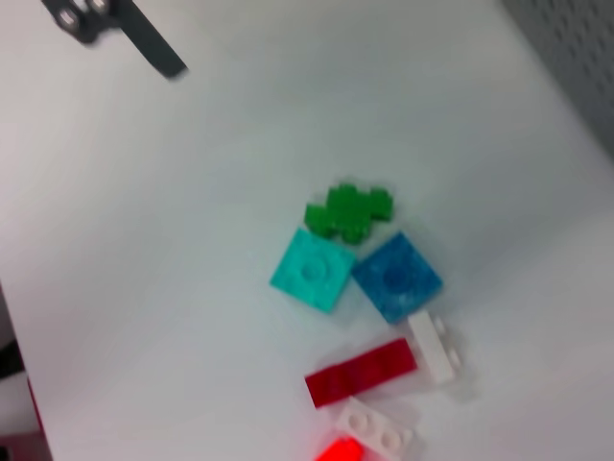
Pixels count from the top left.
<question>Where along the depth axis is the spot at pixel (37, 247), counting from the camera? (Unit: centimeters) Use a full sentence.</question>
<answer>The distance from the camera to the spot at pixel (37, 247) is 30.5 centimeters.</answer>
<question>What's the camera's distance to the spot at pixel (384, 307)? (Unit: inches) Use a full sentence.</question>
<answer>The spot at pixel (384, 307) lies at roughly 10.3 inches from the camera.</answer>
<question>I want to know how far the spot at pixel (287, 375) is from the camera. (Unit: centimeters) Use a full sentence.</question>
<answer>From where the picture was taken, the spot at pixel (287, 375) is about 27.0 centimeters away.</answer>
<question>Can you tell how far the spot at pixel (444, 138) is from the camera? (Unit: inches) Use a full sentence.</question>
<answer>The spot at pixel (444, 138) lies at roughly 11.3 inches from the camera.</answer>
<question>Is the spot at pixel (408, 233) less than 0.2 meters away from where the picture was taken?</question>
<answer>No.</answer>
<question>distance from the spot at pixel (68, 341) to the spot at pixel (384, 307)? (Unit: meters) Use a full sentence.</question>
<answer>The distance from the spot at pixel (68, 341) to the spot at pixel (384, 307) is 0.157 meters.</answer>
